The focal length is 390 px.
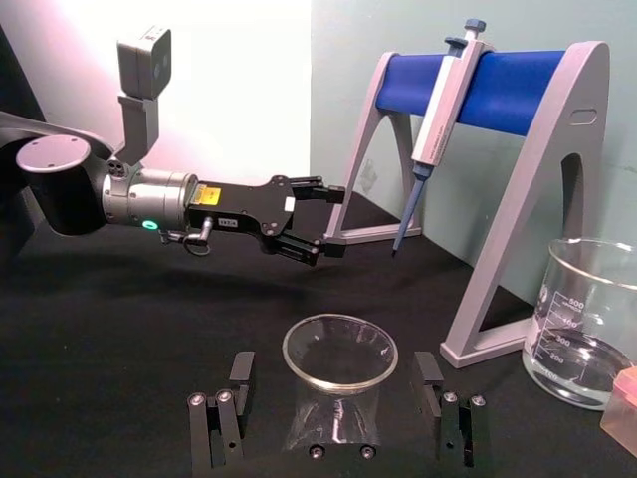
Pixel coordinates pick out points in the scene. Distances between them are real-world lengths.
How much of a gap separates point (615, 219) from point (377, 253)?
11.32 inches

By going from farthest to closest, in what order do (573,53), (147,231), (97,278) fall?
(147,231), (97,278), (573,53)

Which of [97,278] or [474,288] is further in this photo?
[97,278]

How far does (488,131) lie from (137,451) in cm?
49.4

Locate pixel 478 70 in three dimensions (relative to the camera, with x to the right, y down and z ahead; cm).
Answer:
(15.3, -16.0, 36.8)

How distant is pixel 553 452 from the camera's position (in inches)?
10.95

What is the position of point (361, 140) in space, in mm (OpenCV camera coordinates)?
(63, -136, 543)

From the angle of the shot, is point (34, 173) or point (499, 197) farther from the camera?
point (499, 197)

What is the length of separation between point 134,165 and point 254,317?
0.191m

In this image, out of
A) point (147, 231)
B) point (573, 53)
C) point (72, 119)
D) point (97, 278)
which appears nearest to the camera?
point (573, 53)

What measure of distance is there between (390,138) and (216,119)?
19.83 inches

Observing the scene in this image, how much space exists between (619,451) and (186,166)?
100.1cm

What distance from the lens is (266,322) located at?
41.2 centimetres

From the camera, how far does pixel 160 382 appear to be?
0.329 m

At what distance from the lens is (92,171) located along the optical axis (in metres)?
0.347

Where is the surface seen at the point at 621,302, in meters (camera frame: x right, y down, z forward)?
(0.215, 0.044, 0.273)

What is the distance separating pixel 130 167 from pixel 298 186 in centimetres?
15.5

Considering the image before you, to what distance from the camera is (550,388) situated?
1.069ft

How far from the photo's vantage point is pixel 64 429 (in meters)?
0.284

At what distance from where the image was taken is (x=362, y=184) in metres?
0.830

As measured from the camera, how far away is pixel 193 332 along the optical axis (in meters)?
0.393

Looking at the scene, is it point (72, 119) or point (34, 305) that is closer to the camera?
point (34, 305)

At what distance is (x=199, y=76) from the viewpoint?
0.948m
